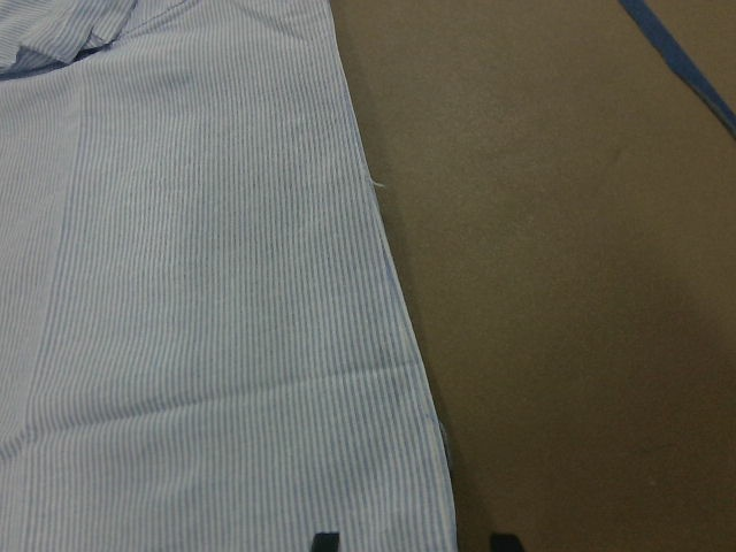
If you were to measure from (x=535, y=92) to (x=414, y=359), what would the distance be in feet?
0.442

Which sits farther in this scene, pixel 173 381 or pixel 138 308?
pixel 138 308

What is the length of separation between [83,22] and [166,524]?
11.58 inches

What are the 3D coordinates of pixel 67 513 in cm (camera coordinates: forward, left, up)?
(19.8, 11.3, -8.9)

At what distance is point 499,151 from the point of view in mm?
230

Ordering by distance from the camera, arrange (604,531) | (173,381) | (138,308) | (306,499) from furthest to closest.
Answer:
(138,308) > (173,381) > (306,499) > (604,531)

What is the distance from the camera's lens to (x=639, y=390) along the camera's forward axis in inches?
6.94

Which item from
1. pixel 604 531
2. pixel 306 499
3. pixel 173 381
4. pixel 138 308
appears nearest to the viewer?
pixel 604 531

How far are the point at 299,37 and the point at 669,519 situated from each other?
10.82 inches

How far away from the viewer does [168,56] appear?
0.302 m

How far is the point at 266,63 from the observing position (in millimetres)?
284

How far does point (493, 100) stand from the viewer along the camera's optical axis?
243mm

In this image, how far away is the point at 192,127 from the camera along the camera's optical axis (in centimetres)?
27.5

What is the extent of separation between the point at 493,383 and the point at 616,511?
53mm

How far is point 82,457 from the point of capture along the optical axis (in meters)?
0.206

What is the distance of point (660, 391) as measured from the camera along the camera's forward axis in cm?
17.5

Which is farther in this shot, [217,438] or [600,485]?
[217,438]

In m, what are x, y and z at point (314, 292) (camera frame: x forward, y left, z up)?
(0.216, 0.022, -0.007)

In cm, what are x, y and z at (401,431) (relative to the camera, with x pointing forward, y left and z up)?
(18.5, -1.1, -5.5)

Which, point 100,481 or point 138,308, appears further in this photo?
point 138,308

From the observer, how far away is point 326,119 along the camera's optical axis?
0.849 ft

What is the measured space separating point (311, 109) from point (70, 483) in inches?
7.62

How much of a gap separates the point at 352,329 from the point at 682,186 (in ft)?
0.455
